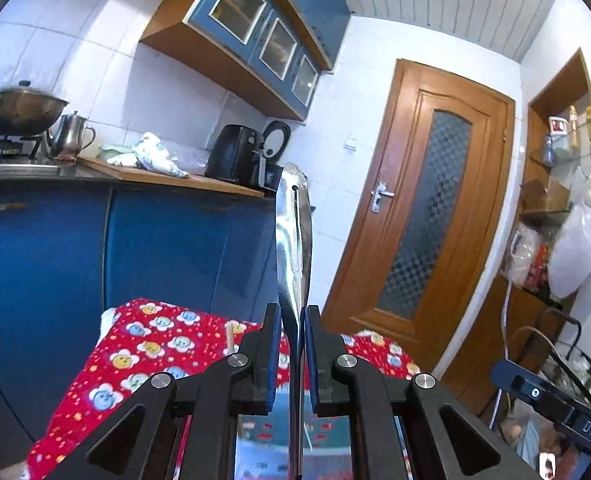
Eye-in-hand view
Give the 3D distance separating the slotted metal utensil at column 293, row 232 and the wooden stick at column 229, row 336.
A) 24.3 inches
B) 12.5 inches
-> B
Between the slotted metal utensil at column 293, row 232 and the spot at pixel column 204, row 321, which is at greater depth?
A) the slotted metal utensil at column 293, row 232
B) the spot at pixel column 204, row 321
-> B
Can you tell if the spot at pixel column 181, row 114 is closer to the camera than the wooden stick at column 229, row 336?
A) Yes
B) No
-> B
Give me the range from the camera to the spot at pixel column 366, row 238.
A) 26.7 inches
B) 120.1 inches
C) 56.6 inches
D) 12.6 inches
-> C
Estimate the camera's range to the spot at pixel column 344, row 66.
A) 31.5 inches
B) 55.8 inches
-> B
What depth would a depth sensor at the camera report for the spot at pixel column 109, row 314?
A) 25.1 inches
B) 8.7 inches
C) 14.8 inches
D) 42.7 inches
-> C
